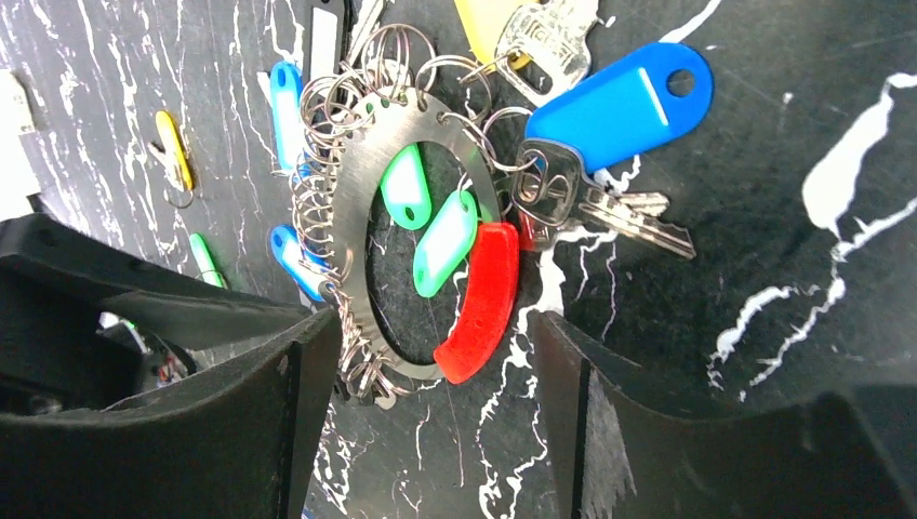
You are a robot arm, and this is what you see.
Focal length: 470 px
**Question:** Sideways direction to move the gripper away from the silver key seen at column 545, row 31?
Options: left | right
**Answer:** left

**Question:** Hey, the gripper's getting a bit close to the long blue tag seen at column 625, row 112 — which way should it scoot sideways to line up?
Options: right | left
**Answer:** right

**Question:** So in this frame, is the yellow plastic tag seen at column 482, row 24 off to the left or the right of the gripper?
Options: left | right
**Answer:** right

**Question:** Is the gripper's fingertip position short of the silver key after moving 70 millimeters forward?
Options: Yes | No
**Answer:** No

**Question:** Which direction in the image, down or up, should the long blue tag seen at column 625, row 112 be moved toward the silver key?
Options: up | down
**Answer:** up

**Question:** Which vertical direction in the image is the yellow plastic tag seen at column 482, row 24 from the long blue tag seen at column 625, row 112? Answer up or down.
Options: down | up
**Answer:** up

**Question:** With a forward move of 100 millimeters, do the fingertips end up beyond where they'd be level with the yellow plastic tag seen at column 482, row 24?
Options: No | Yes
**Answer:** Yes

